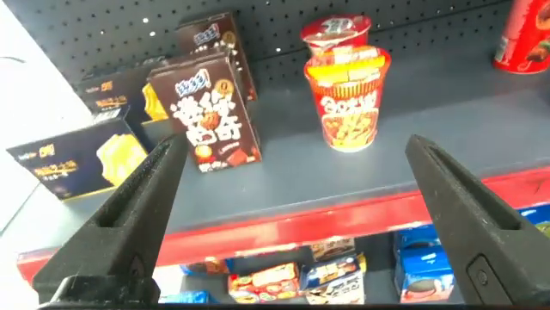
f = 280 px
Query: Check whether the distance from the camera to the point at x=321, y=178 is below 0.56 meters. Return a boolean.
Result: true
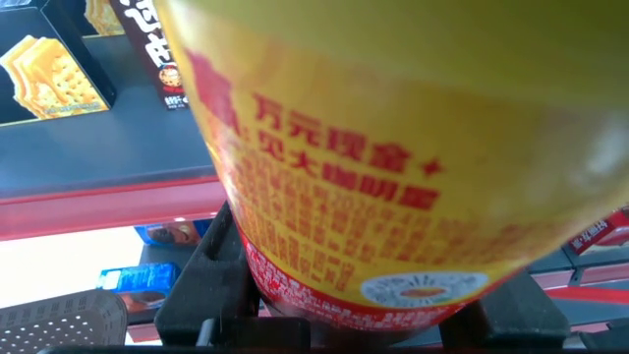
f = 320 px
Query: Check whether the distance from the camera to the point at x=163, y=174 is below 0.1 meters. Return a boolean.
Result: false
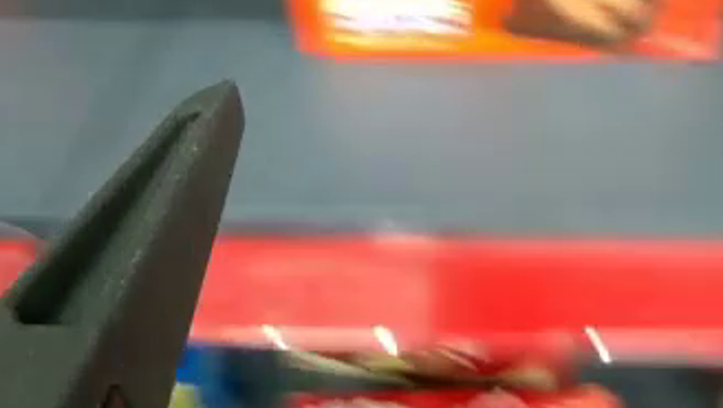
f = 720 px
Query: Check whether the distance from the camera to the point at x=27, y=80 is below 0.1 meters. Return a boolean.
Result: false
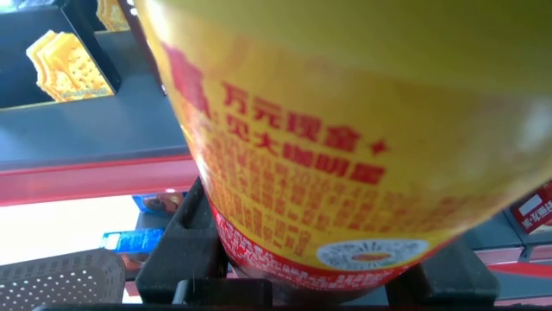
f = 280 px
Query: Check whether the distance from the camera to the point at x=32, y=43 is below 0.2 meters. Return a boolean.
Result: false
